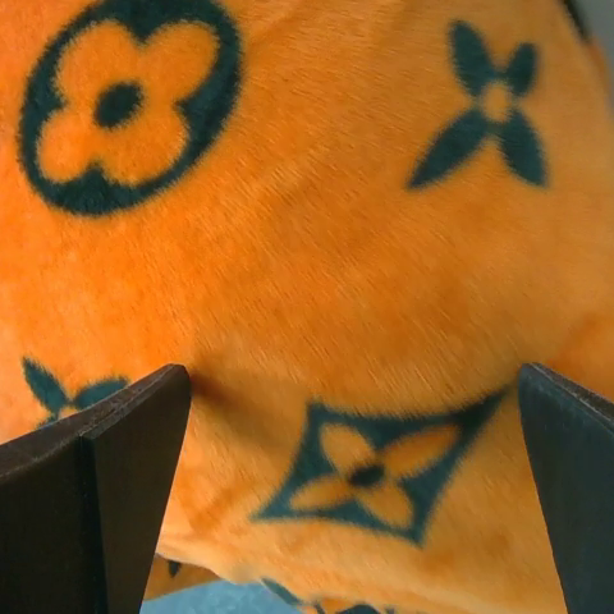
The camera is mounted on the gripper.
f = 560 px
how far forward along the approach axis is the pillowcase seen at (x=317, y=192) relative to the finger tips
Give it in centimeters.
3.0
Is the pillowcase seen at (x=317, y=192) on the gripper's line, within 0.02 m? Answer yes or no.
No.
